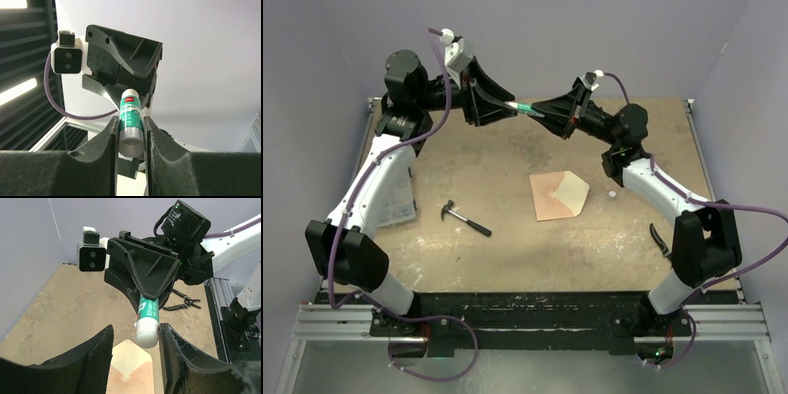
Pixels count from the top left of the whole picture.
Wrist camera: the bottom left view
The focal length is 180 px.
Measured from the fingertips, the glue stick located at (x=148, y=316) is 1.2 centimetres away.
